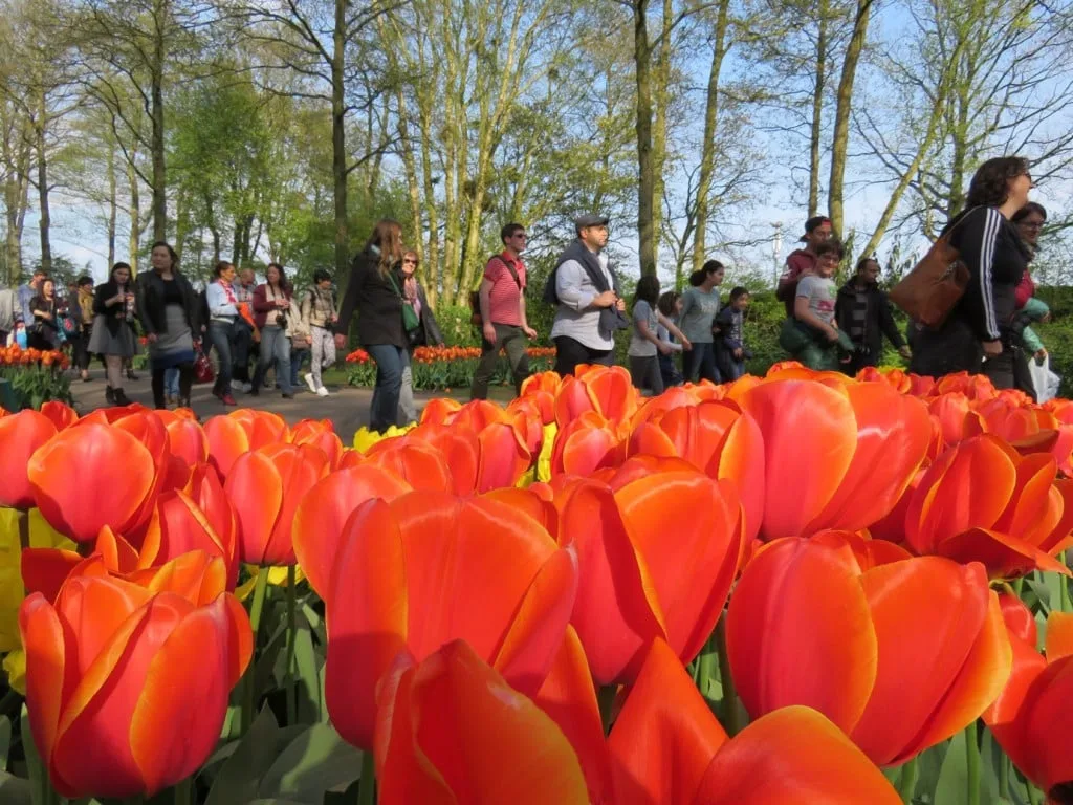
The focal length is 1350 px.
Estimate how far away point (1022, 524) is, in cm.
39.0
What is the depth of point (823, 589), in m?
0.342
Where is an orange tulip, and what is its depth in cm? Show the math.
Location: (868, 644)
Opposite edges: (728, 612), (1008, 674)
Size in pixels = sqrt((1008 - 728)^2 + (674 - 612)^2) = 287 px
Physical size: about 7.3 cm
Depth = focal length * physical size / size in pixels = 1350 * 7.3 / 287 = 34.3 cm
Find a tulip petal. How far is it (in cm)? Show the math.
Location: (173, 715)
Opposite edges: (151, 795), (218, 596)
Size in pixels = sqrt((218 - 151)^2 + (795 - 596)^2) = 210 px
Physical size: about 5.4 cm
Depth = focal length * physical size / size in pixels = 1350 * 5.4 / 210 = 34.7 cm
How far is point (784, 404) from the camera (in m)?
0.379
